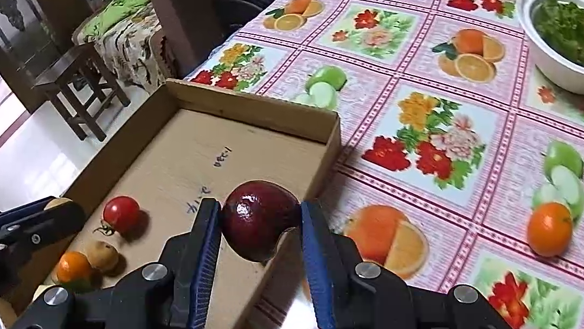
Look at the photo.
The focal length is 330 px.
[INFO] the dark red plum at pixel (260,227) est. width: 3 centimeters
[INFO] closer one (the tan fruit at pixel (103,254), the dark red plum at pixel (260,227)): the dark red plum
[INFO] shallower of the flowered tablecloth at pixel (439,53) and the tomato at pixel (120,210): the tomato
